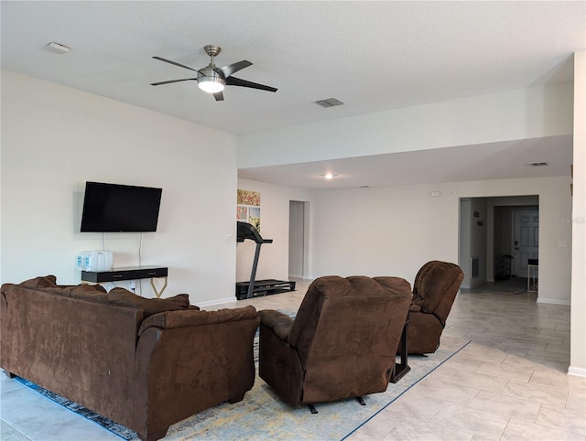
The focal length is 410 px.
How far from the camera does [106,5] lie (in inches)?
124

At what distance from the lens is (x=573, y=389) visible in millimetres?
3508

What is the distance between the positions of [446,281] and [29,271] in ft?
15.4

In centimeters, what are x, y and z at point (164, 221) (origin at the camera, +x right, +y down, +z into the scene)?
(-197, 2, 627)

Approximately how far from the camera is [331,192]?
10805 millimetres

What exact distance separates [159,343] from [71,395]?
3.36ft

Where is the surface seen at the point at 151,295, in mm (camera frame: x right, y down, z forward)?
(-2086, 1100, 6047)

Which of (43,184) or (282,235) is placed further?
(282,235)

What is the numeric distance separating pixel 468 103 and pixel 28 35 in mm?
4849

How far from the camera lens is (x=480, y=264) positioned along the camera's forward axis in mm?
10828

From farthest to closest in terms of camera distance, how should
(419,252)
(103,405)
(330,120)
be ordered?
(419,252) → (330,120) → (103,405)

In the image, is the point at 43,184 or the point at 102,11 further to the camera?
the point at 43,184

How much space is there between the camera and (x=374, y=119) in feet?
19.4

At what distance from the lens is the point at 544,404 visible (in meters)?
3.16

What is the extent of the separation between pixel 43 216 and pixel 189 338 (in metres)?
3.44

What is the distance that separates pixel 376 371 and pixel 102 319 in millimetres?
1923

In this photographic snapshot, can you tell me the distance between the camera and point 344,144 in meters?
6.19

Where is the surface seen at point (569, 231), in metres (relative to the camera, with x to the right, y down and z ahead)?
(5.28, 0.22, 7.84)

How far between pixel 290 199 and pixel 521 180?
514 cm

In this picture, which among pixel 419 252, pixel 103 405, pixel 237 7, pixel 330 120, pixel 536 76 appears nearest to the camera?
pixel 103 405

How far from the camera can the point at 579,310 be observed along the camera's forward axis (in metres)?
3.89

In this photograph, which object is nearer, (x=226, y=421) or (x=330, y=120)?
(x=226, y=421)

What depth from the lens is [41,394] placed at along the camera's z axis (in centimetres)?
313
